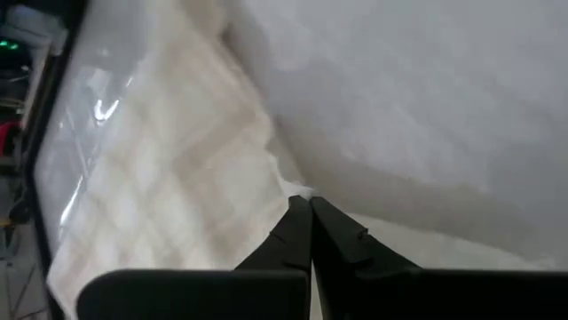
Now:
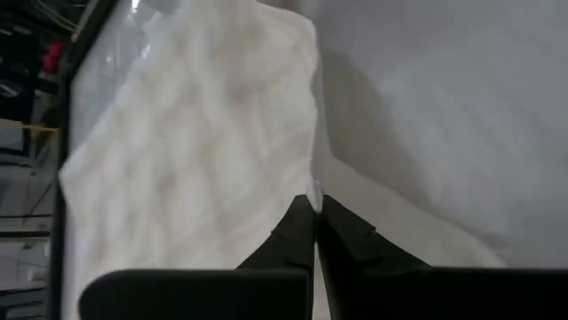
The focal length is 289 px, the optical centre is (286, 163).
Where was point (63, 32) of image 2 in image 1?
[7, 111]
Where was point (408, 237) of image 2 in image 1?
hidden
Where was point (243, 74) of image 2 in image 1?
[228, 134]
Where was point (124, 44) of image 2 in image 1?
[82, 120]
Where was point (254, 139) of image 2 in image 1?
[261, 202]
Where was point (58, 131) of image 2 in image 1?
[31, 226]
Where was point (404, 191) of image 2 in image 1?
[450, 232]
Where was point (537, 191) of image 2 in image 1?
out of view
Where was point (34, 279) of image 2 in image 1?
out of view
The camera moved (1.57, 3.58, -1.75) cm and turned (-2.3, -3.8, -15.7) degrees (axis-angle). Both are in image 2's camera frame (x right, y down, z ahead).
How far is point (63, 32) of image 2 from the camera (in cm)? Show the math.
Match in image 1: (7, 111)
Lens distortion: small
Without the rotation = (7, 111) rotated by (2.3, 3.8, 15.7) degrees = (63, 34)
Disparity in y = 34 - 32 = 2 px, too small to triangulate
Depth ~ 352.2 cm
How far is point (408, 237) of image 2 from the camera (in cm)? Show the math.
Match in image 1: hidden, so can't triangulate
Depth ~ 15.0 cm
